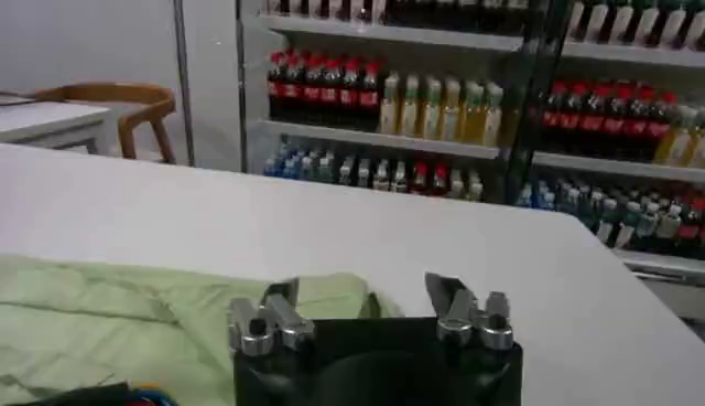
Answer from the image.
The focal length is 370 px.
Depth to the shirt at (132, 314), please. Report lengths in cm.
Roughly 33 cm from the viewpoint.
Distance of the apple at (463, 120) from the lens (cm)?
I can't see the apple here.
